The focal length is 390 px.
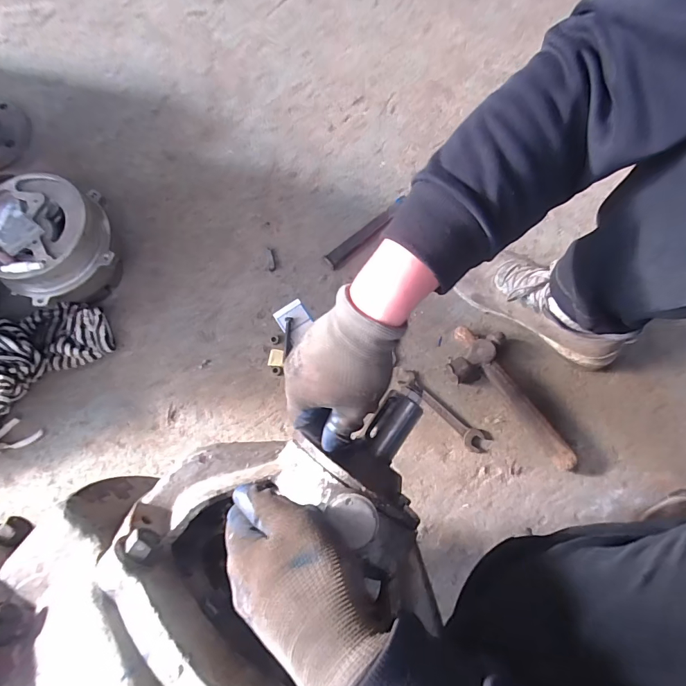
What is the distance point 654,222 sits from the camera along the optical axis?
294 mm

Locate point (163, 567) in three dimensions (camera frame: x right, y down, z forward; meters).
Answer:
(-0.142, 0.177, 0.309)

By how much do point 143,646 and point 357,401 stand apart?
218mm

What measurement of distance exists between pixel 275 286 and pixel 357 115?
41.0cm

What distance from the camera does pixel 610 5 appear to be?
0.252 m

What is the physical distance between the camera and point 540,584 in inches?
12.45

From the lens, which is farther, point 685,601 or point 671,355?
point 671,355

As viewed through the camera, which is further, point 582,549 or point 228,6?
point 228,6

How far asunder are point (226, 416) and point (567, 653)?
553 millimetres

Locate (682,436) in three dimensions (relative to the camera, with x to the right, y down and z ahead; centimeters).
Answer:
(55.4, 15.3, 64.0)

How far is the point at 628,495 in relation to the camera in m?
0.624

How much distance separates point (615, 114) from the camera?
0.269 metres

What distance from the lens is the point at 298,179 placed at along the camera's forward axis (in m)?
0.792

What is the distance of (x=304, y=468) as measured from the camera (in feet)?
1.195

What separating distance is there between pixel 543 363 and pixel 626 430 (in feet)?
0.541

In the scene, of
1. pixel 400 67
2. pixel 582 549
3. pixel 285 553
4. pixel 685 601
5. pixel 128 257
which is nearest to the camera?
pixel 285 553

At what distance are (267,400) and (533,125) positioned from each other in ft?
1.794

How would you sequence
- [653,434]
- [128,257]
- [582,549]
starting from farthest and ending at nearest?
[128,257]
[653,434]
[582,549]

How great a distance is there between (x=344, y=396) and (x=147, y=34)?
3.387 feet

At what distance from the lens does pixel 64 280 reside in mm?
637

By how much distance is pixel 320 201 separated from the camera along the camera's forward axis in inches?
30.93

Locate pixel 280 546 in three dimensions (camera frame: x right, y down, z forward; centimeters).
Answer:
(-4.0, 12.9, 24.7)

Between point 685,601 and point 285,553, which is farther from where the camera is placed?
point 685,601
